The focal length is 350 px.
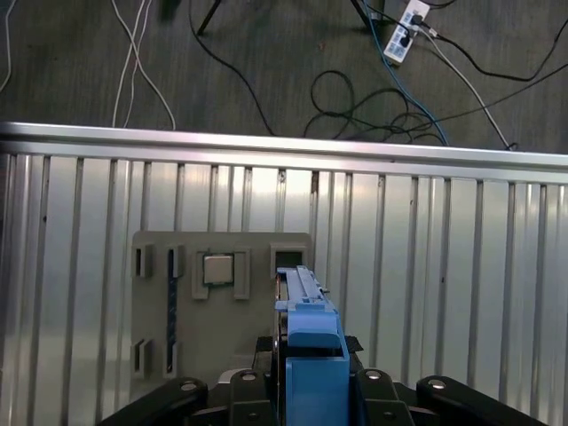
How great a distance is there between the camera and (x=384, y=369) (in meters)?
0.417

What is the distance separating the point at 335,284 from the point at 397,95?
1068mm

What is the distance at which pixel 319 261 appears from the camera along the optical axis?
419mm

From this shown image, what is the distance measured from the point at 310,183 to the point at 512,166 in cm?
25.0

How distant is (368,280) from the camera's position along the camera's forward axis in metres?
0.420

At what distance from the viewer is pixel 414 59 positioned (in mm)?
1280

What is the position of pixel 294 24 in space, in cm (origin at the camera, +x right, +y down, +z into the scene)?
(4.5, -70.0, 127.2)

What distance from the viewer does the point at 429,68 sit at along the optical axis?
4.208ft

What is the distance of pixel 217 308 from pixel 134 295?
0.098m

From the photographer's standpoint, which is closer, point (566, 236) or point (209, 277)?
point (209, 277)

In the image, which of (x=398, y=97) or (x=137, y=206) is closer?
(x=137, y=206)

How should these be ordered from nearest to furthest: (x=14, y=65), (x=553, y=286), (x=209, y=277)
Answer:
(x=209, y=277), (x=553, y=286), (x=14, y=65)

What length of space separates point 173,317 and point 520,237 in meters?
0.422

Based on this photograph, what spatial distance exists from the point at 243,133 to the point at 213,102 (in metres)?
0.157

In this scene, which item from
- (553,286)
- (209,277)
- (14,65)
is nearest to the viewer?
(209,277)

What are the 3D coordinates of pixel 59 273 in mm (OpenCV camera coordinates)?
(-264, 67, 413)

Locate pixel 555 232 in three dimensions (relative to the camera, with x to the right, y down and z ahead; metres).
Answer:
(0.334, 0.018, 0.425)

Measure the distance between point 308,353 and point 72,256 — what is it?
39.0 cm

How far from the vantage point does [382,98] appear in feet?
4.192

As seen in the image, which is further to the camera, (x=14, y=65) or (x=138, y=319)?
(x=14, y=65)

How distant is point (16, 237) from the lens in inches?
16.23

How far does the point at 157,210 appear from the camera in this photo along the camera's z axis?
416 mm

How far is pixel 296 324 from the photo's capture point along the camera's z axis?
0.125m
